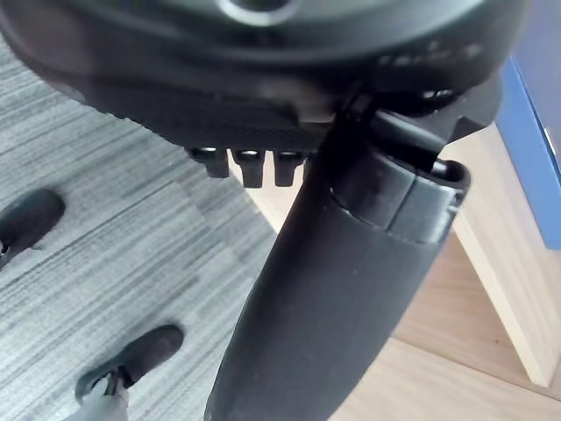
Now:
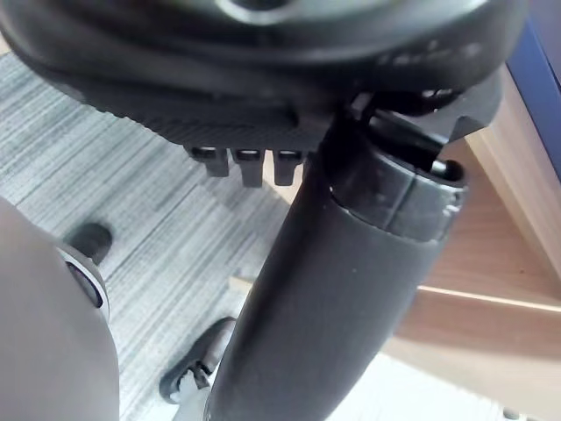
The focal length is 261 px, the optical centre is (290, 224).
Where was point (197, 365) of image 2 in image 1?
[119, 370]
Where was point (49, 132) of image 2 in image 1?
[37, 101]
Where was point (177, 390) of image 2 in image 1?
[89, 392]
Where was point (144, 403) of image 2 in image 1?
[56, 397]
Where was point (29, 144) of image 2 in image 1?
[14, 109]
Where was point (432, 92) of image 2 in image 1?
on the gripper
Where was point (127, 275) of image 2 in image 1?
[74, 257]
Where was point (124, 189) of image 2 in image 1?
[95, 170]
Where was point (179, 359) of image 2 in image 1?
[106, 359]
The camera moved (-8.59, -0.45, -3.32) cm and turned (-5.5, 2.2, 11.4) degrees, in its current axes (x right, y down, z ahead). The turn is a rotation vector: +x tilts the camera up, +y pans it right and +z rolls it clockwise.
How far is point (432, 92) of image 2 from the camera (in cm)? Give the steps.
Match in image 1: it moves with the camera, so can't triangulate
Depth: about 5.2 cm
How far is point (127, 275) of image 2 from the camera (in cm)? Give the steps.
Match in image 1: (74, 257)
Lens distortion: small
Corrected for the turn = (74, 257) rotated by (5.5, -2.2, -11.4) degrees = (69, 276)
Shift in x = 69 - 127 = -58 px
Pixels from centre = 69 - 290 = -221 px
Depth = (focal length * move right - pixels from centre * move ahead) / shift = (261 * (-8.59) - (-221) * (-3.32)) / (-58) = (-2241.99 - 733.72) / (-58) = -2975.71 / (-58) = 51.3 cm
